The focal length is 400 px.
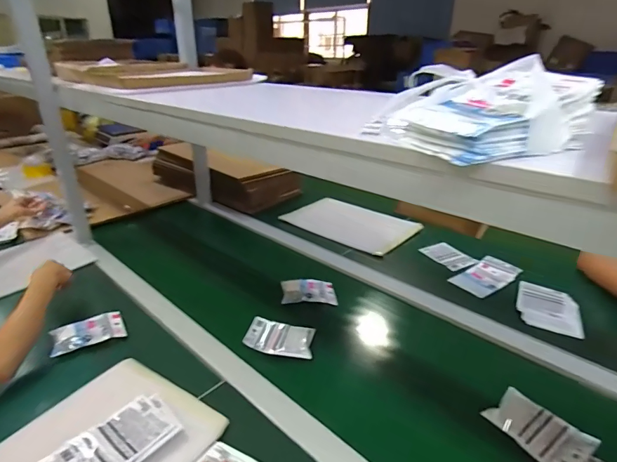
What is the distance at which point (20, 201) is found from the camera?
1.154m

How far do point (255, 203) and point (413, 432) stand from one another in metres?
0.890

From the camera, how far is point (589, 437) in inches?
23.90

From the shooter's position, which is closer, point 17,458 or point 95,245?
point 17,458

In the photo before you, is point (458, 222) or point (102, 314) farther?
point (458, 222)

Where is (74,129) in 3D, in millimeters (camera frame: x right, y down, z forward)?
(-1361, -590, 2271)

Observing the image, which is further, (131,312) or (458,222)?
(458,222)

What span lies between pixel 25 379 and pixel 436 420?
0.766m

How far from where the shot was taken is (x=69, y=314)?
83.3 centimetres

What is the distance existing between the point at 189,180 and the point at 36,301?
3.271 ft

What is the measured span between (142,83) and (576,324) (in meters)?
1.050

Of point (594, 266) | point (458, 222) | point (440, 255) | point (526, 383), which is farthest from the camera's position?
point (458, 222)

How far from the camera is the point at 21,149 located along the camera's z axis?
211.1 cm

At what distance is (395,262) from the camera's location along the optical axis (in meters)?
1.093

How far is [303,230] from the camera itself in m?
1.301

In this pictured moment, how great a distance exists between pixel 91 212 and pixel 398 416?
1.220m

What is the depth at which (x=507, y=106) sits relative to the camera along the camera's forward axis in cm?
38.4

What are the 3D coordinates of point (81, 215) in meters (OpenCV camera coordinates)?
(-0.682, -0.048, 1.180)

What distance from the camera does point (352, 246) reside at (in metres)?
1.236

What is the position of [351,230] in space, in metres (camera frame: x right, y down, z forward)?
(0.136, -0.002, 1.259)

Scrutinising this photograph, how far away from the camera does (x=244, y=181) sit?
133.3 centimetres

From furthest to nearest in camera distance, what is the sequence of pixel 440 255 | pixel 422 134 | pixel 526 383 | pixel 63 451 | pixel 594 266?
pixel 440 255 > pixel 594 266 > pixel 526 383 > pixel 63 451 > pixel 422 134

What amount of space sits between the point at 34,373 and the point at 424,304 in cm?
80.9
